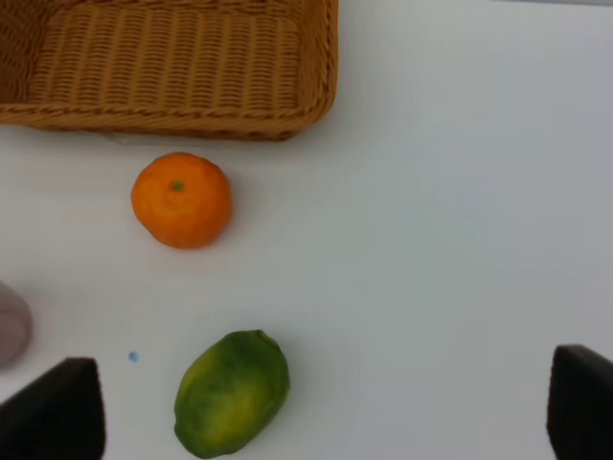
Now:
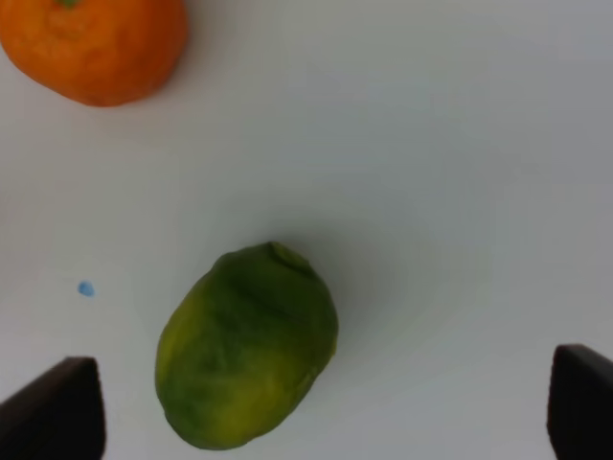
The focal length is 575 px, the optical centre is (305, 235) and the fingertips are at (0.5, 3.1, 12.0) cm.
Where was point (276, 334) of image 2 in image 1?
[255, 373]
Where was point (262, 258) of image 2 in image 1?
[253, 335]
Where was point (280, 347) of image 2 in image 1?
[256, 381]
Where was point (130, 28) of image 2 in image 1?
[206, 206]
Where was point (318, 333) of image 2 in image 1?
[278, 380]
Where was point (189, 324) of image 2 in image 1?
[205, 362]
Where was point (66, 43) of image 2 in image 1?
[171, 209]
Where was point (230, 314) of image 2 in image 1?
[231, 358]
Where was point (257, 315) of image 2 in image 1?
[246, 361]
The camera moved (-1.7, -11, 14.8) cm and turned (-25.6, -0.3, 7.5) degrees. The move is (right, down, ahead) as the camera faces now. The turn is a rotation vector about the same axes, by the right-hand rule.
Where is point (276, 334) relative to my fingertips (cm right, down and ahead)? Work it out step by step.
Match in image 1: (255, 373)
Lens distortion: small
With the camera's turn undone = (255, 373) rotated by (25.6, 0.3, -7.5) degrees = (260, 118)
Shift in y = 118 - 334 = -216 px
Pixels from centre = 118 - 235 = -117 px
Depth = (focal length * move down - pixels from centre * move ahead) / shift = (575 * (-11) - (-117) * 14.8) / (-216) = (-6325 - (-1731.6)) / (-216) = -4593.4 / (-216) = 21.3 cm
Right of the camera = (x - centre x) * depth / focal length = (276 - 305) * 21.3 / 575 = -1.1 cm
Down from the camera = (y - centre y) * depth / focal length = (334 - 235) * 21.3 / 575 = 3.7 cm
From the fingertips = (right, down, depth) - fingertips = (-1.1, 3.7, 21.3) - (0.5, 3.1, 12.0) = (-1.6, 0.6, 9.3) cm
Between the fingers? no
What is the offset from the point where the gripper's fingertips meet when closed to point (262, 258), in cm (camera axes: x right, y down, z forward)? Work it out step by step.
Match in image 1: (253, 335)
Lens distortion: small
With the camera's turn undone = (253, 335) rotated by (25.6, 0.3, -7.5) degrees = (251, 80)
Shift in y = 80 - 258 = -178 px
Pixels from centre = 80 - 235 = -155 px
Depth = (focal length * move down - pixels from centre * move ahead) / shift = (575 * (-11) - (-155) * 14.8) / (-178) = (-6325 - (-2294)) / (-178) = -4031 / (-178) = 22.6 cm
Right of the camera = (x - centre x) * depth / focal length = (262 - 305) * 22.6 / 575 = -1.7 cm
Down from the camera = (y - centre y) * depth / focal length = (258 - 235) * 22.6 / 575 = 0.9 cm
From the fingertips = (right, down, depth) - fingertips = (-1.7, 0.9, 22.6) - (0.5, 3.1, 12.0) = (-2.2, -2.2, 10.6) cm
Between the fingers? no
